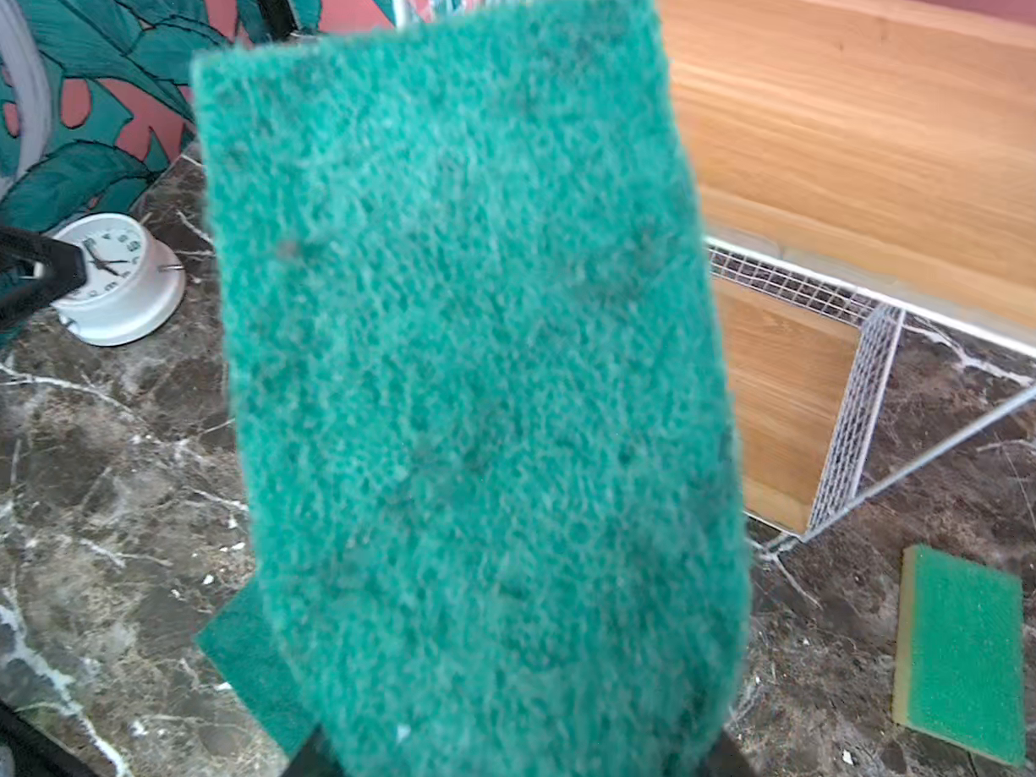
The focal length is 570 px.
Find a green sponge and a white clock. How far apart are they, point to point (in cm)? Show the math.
Green sponge: at (471, 315), depth: about 7.5 cm
White clock: at (127, 298), depth: about 51.7 cm
Difference in the image plane: about 35.1 cm
Depth difference = 51.7 - 7.5 = 44.2 cm
Distance = sqrt(difference in the image plane^2 + depth difference^2) = sqrt(35.1^2 + 44.2^2) = 56.4 cm
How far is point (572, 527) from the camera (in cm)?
7.2
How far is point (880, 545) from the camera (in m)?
0.438
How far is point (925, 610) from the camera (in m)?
0.399
